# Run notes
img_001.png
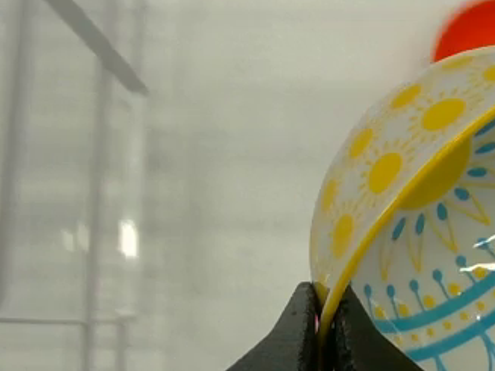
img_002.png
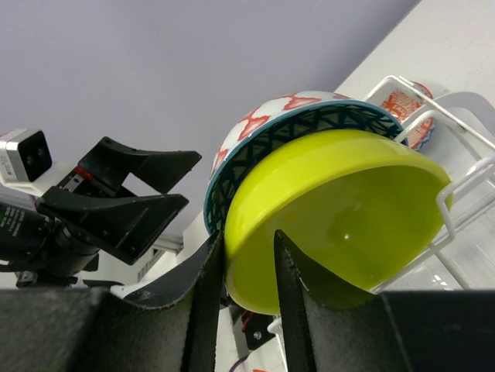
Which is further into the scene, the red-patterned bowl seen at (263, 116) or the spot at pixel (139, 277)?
the spot at pixel (139, 277)

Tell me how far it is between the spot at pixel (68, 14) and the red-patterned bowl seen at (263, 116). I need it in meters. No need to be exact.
0.48 m

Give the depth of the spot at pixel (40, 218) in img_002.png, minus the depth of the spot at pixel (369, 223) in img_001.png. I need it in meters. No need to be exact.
0.20 m

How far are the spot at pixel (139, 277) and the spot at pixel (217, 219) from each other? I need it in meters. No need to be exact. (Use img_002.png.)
0.94 m

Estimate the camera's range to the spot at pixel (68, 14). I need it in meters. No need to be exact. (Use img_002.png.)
0.45 m

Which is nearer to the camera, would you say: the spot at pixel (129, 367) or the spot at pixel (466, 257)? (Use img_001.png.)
the spot at pixel (466, 257)

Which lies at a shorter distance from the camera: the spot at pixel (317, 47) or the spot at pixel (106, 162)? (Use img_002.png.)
the spot at pixel (106, 162)

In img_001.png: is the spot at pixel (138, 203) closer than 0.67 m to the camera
yes

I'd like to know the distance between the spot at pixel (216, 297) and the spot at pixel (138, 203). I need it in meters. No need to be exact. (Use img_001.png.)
0.09 m

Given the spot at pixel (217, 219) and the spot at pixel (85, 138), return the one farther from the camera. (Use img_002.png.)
the spot at pixel (85, 138)

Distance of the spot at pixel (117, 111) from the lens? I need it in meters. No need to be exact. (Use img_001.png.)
0.48 m

